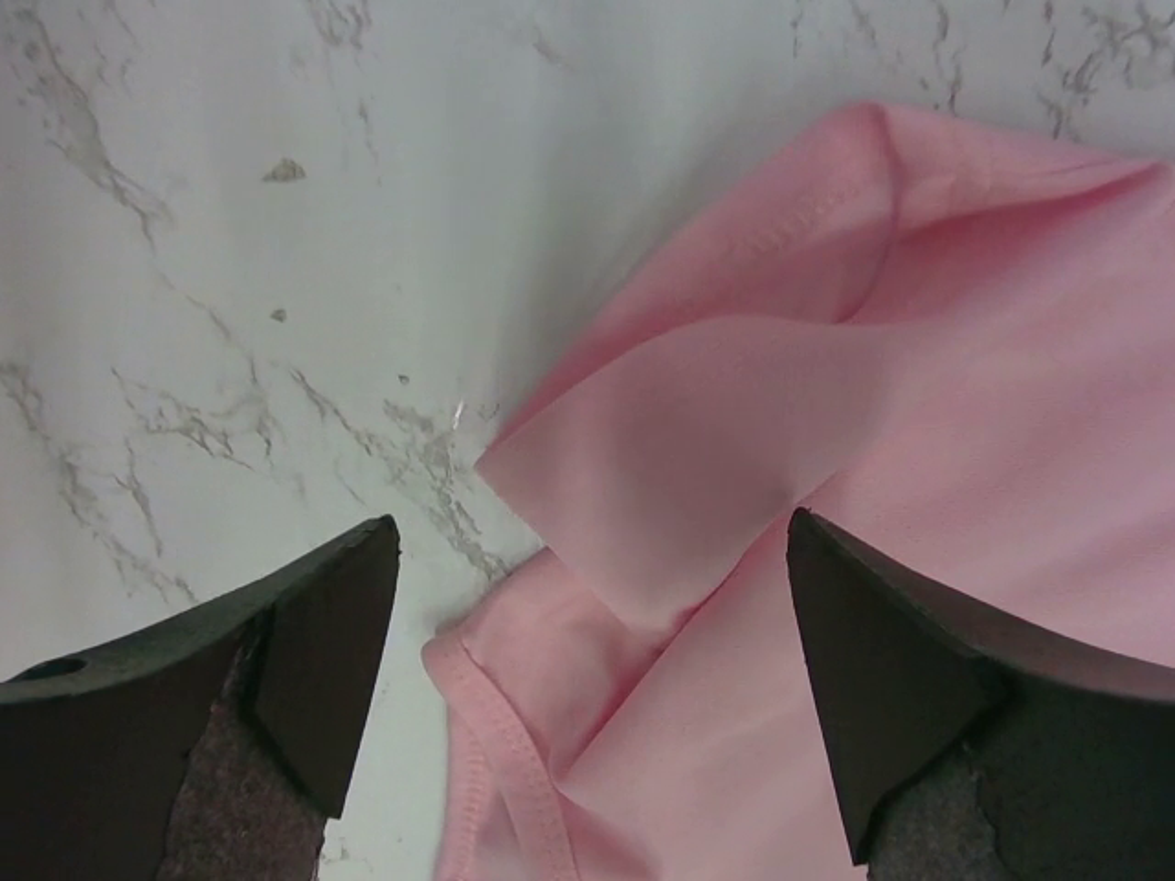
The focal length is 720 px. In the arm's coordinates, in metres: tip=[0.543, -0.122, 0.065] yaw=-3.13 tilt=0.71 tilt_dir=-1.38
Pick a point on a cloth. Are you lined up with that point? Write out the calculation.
Cloth: at (907, 338)
Spot straight below the gripper: (609, 496)
Error right in the image ≈ 0.066 m
Error up in the image ≈ 0.039 m
Image right, in the arm's axes = (cos(yaw), sin(yaw)) = (cos(-3.13), sin(-3.13)) = (-1.000, -0.012)
Image up, in the arm's axes = (-sin(yaw), cos(yaw)) = (0.012, -1.000)
Move = error right × image right + error up × image up = 0.066 × (-1.000, -0.012) + 0.039 × (0.012, -1.000) = (-0.066, -0.040) m
Target = tip + move = (0.543, -0.122) + (-0.066, -0.040) = (0.477, -0.162) m
Length of the move = √((-0.066)² + (-0.040)²) = 0.077 m
Lined up (within 0.02 m)? 0.077 ≥ 0.02, so no
